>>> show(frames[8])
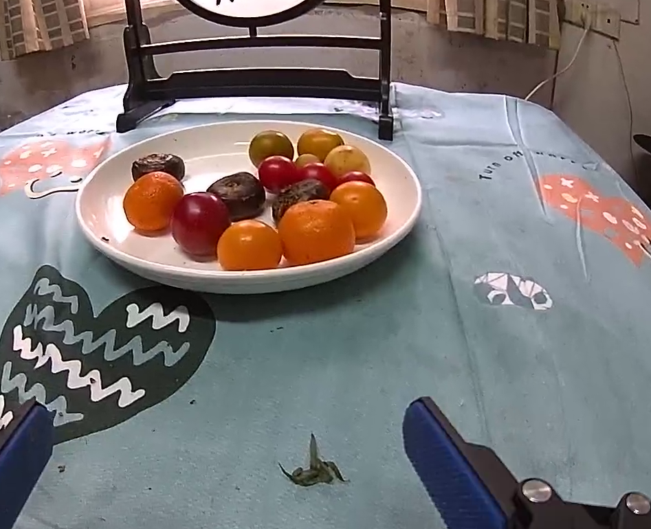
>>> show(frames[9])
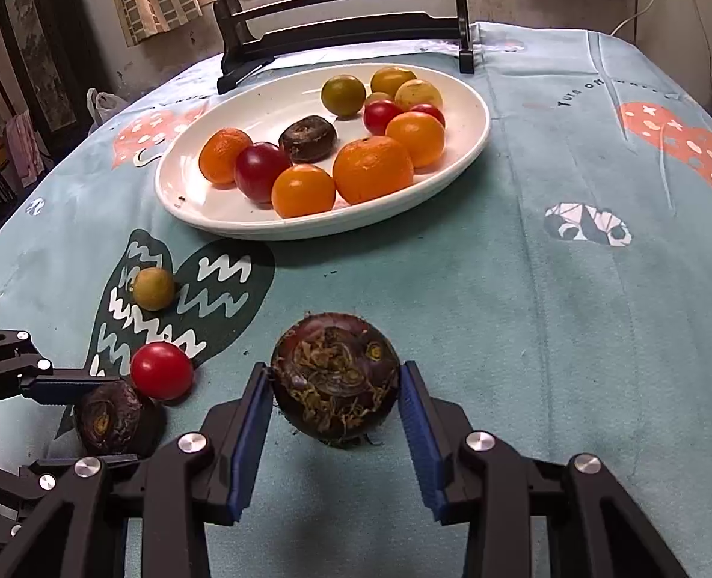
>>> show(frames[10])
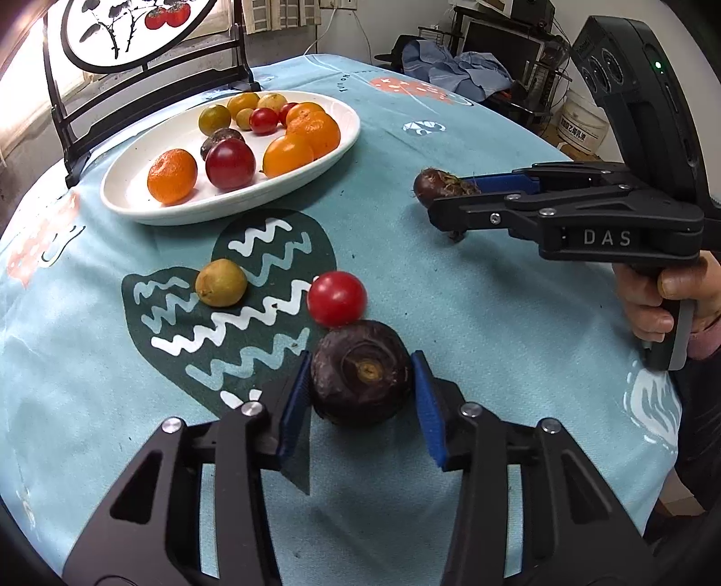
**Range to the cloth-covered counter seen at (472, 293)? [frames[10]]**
About 15.5 cm from the camera.

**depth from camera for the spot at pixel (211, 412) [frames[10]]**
Its depth is about 10.8 cm.

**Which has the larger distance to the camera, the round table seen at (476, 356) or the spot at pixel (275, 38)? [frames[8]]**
The spot at pixel (275, 38) lies farther out.

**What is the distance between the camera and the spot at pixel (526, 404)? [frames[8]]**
17.9 cm, roughly.

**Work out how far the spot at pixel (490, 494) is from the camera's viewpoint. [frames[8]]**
The camera is 7.3 cm from the spot at pixel (490, 494).

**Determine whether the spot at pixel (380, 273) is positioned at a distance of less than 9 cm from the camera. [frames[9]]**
No

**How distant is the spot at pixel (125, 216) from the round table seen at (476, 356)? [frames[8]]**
Just about 26.1 cm.

